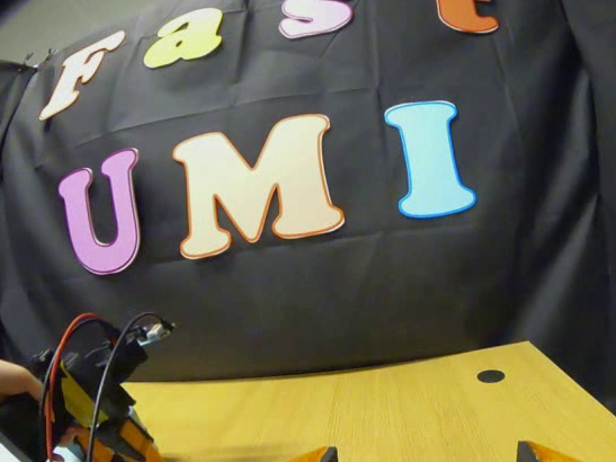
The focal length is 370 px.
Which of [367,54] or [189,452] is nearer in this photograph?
[189,452]

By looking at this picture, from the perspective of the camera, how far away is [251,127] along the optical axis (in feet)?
2.72

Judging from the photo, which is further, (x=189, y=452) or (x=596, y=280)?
(x=596, y=280)

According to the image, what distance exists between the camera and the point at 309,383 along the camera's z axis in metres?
0.71

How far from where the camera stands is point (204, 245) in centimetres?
81.3

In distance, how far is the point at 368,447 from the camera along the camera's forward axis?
439mm

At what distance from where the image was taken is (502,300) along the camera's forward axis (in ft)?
2.38

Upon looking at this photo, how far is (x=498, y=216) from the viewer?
0.73 meters

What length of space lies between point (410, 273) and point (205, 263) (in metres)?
0.46

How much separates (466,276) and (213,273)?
57.1 centimetres

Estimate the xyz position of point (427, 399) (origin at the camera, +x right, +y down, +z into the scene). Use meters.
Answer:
(0.197, 0.334, 0.543)

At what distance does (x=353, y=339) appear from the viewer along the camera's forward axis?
0.76 m

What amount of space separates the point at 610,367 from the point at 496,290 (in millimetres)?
488

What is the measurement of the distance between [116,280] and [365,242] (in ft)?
2.12

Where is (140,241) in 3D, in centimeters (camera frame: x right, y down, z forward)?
(-42.4, 0.8, 83.3)

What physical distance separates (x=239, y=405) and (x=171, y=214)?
0.50 metres

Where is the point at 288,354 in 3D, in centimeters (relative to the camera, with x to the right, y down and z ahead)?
(-5.5, 31.2, 78.6)

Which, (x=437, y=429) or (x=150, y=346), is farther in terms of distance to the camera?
(x=150, y=346)

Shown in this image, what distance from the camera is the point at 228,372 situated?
81.4cm

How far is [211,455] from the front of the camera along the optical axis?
1.615 feet

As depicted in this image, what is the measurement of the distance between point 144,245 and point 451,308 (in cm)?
75.0
